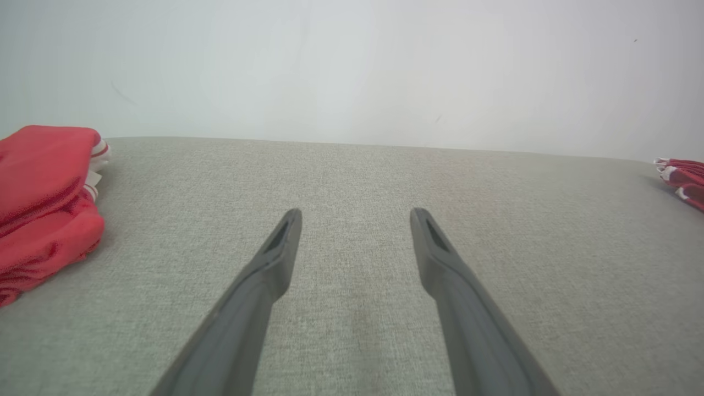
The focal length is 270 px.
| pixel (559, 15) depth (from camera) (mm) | 459 |
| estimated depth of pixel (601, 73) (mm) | 527 |
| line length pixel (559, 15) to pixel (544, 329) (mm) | 578 |
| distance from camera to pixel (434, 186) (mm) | 284 |
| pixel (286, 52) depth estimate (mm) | 440 |
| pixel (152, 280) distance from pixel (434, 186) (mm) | 254 |
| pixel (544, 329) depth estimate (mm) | 164 |
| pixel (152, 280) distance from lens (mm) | 164 |
